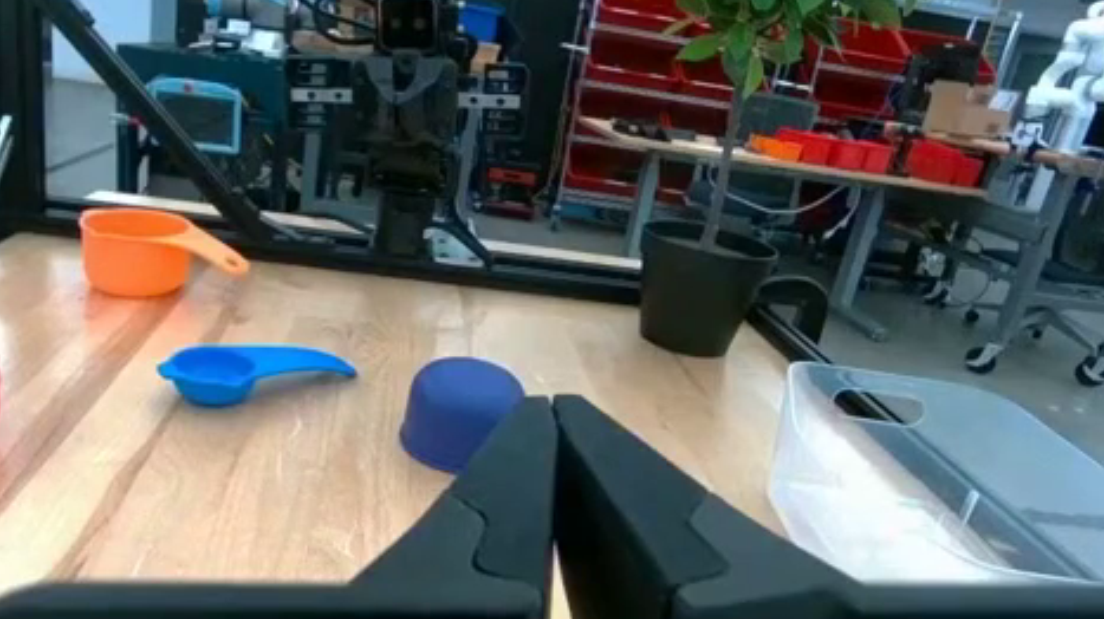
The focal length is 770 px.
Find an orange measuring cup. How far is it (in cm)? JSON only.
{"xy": [140, 242], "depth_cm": 57.0}
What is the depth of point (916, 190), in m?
3.25
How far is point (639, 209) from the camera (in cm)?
344.9
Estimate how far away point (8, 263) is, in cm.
61.6
